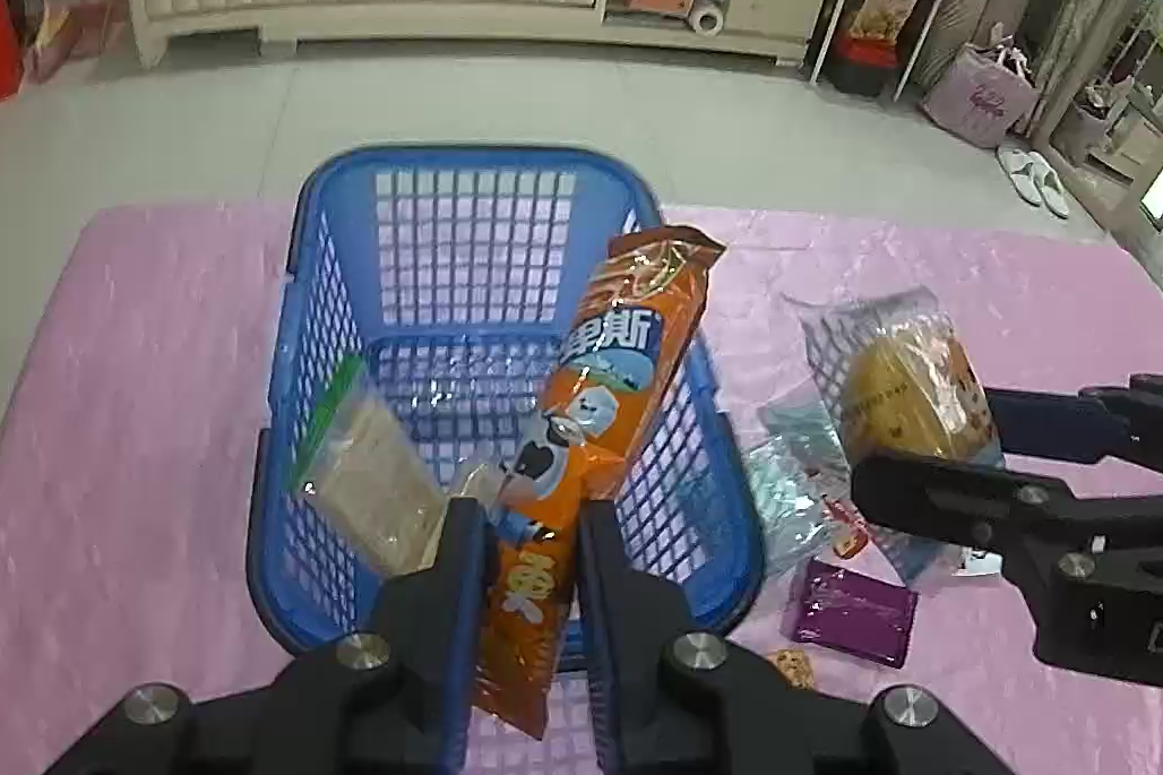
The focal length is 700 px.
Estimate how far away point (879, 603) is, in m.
0.337
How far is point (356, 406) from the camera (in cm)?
27.8
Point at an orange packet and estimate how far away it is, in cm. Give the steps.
Pixel: (637, 319)
Edge pixels: (520, 447), (619, 485)
Apparent size = √((619 - 520)² + (485 - 447)²) = 106 px
True size ≈ 1.9 cm
Distance from the camera = focal length · true size / apparent size = 700 · 1.9 / 106 = 12.5 cm
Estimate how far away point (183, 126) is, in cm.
126.7
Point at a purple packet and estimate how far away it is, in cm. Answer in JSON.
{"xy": [844, 611], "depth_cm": 33.4}
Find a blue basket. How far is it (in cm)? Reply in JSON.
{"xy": [448, 264], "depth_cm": 40.3}
